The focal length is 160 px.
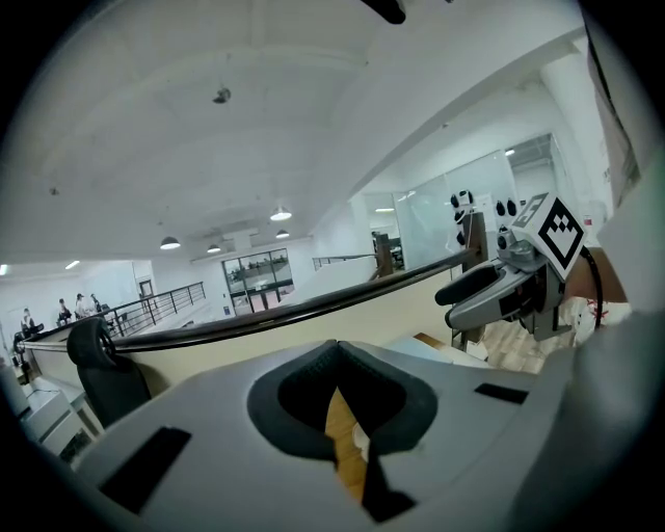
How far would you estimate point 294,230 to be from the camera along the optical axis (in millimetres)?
6139

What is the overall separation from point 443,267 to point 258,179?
4446mm

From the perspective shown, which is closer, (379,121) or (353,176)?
(379,121)

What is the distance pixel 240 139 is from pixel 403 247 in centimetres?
428.7

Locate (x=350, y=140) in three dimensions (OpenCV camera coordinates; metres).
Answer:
(0.256, -1.991, 2.141)

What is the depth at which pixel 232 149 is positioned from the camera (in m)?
2.320

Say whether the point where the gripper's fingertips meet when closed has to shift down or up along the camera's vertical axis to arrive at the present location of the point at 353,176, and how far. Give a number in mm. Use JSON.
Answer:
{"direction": "up", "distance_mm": 1526}

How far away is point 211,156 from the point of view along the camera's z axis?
7.358 feet

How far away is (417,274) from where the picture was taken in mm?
684

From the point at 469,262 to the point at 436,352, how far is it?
2.826 feet

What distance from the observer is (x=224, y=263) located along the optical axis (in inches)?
220.47

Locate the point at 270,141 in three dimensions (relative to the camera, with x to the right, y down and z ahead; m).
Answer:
(-1.264, -2.415, 2.504)

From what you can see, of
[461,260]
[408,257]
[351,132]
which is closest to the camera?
[461,260]

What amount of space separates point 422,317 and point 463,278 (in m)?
0.567

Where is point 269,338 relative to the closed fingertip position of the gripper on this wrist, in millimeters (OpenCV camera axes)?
(-216, 185, 343)

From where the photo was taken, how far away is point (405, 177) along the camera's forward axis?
359.8cm

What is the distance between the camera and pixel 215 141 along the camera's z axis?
1.969 m

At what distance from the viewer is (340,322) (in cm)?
53.0

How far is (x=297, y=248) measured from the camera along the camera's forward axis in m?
6.276

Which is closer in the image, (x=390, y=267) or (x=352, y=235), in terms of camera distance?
(x=390, y=267)

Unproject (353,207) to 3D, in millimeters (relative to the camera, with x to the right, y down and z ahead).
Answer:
(424, -1265, 3362)

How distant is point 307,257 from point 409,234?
410.6 cm

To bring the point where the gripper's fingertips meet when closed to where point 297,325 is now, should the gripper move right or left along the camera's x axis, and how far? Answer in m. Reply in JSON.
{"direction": "left", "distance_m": 0.129}

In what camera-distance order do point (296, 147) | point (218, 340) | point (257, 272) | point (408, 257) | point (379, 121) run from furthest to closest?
point (257, 272) > point (408, 257) > point (296, 147) > point (379, 121) > point (218, 340)

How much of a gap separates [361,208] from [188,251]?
6.638m

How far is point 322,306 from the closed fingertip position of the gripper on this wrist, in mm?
452

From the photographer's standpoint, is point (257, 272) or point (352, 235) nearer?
point (352, 235)
